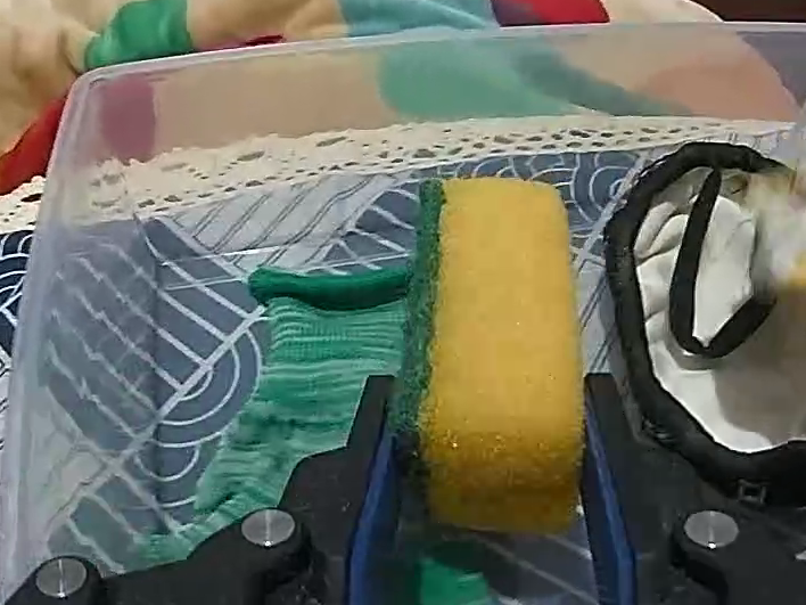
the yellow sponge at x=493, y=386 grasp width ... 0.028 m
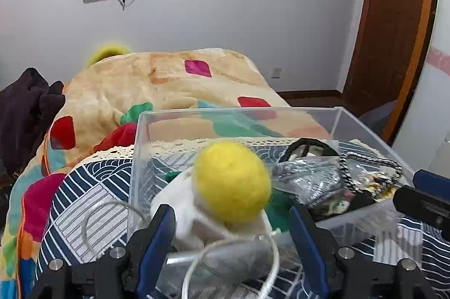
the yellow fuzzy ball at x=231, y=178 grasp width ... 0.041 m
